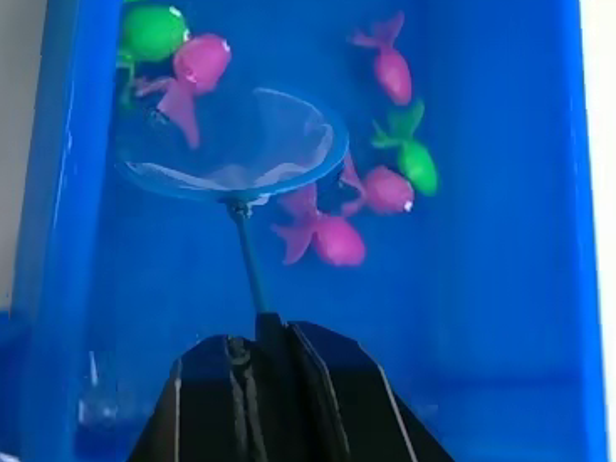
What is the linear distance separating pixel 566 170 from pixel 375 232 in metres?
0.066

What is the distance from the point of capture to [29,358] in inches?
4.66

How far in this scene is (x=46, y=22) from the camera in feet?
0.635

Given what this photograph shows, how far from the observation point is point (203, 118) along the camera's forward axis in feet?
0.707

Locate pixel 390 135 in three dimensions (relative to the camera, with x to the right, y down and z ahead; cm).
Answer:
(3.1, -3.6, 26.1)

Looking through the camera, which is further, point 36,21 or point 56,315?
point 36,21

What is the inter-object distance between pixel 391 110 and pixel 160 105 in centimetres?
9.9

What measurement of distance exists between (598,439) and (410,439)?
0.532 ft

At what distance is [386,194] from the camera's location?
25.0 cm

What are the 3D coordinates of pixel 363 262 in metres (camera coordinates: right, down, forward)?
(0.019, 0.012, 0.242)

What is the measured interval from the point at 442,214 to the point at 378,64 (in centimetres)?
6.3

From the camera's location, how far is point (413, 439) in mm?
66

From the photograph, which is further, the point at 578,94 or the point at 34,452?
the point at 578,94

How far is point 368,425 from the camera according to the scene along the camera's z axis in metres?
0.065

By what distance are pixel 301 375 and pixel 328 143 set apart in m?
0.125

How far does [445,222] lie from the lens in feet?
0.847

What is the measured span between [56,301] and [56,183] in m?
0.024

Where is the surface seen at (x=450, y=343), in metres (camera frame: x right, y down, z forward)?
(0.052, 0.041, 0.245)

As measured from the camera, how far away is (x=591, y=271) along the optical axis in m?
0.219

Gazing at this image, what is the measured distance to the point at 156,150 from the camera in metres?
0.201

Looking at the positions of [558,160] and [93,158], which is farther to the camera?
[558,160]
